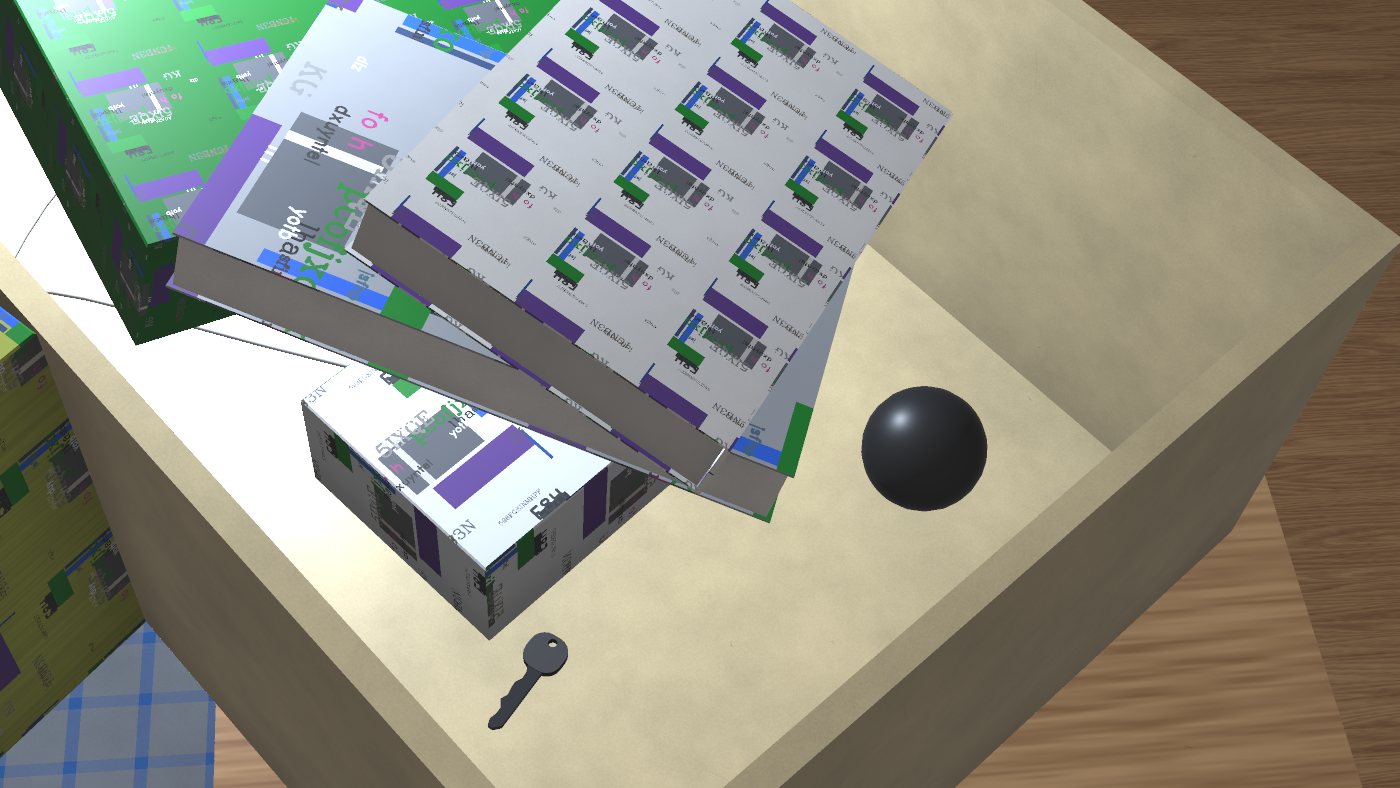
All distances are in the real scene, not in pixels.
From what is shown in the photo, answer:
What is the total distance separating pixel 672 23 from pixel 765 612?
0.263 meters

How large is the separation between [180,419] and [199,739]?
0.159 meters

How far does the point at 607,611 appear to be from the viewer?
2.820 ft

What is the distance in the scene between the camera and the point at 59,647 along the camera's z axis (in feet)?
2.613

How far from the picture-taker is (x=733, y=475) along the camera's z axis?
70.4cm

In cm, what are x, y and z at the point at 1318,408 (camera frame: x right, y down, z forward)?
(58.3, 1.4, 183.8)

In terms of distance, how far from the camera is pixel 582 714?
0.832m

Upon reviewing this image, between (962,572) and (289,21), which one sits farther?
(962,572)

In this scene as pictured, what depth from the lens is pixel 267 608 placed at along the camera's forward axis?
2.073 feet

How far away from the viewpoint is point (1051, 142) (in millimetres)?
828

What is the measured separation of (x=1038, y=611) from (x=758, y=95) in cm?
23.1

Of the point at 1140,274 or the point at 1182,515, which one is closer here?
the point at 1182,515

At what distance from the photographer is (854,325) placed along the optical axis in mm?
954

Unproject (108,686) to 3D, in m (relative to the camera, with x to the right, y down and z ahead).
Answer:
(-0.251, 0.124, 0.829)

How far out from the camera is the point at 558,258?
2.239 feet

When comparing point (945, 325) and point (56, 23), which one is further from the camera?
point (945, 325)

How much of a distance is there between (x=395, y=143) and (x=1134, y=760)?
1.334 feet
